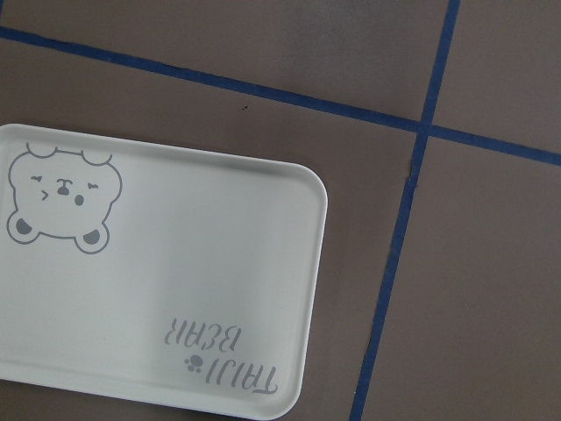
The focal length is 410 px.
Give me the range from the camera to the point at (471, 89). Measure in inches.
around 14.2 inches
Give me the range from the camera to the point at (19, 263). Measure in inches.
around 14.3 inches
Give me the range from the camera to the point at (55, 172). Measure in inches.
around 14.3 inches
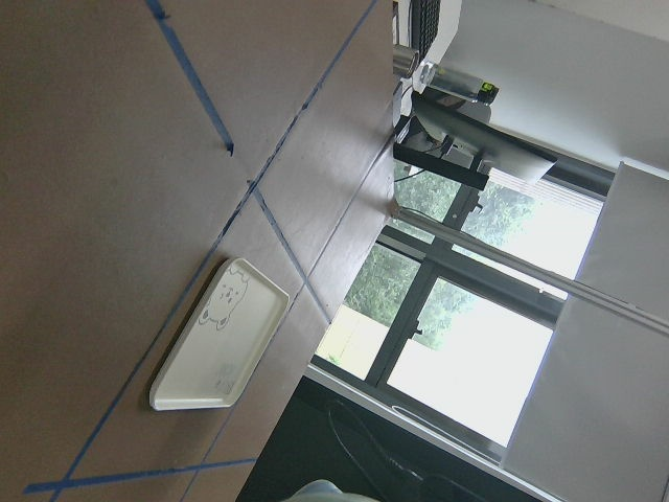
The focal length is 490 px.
Give me the range from the camera to the point at (41, 428). Measure in inches.
around 17.9 inches
Give me the range from the camera to the point at (155, 279). Measure in inches.
around 20.5 inches
Give me the range from the camera to the point at (59, 487). Measure in inches.
around 20.4 inches
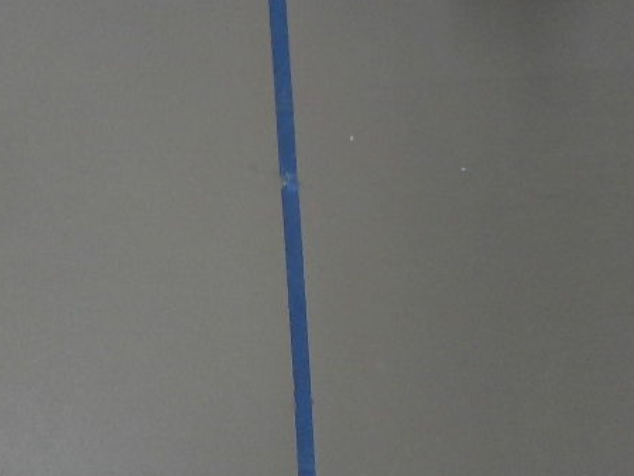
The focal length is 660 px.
Give me the range from the camera to the point at (48, 362). Measure in inches.
around 14.8 inches
Give me the range from the camera to the point at (405, 181). Measure in inches.
around 14.8 inches
Give me the range from the camera to the point at (301, 246). Measure in inches.
around 14.8 inches
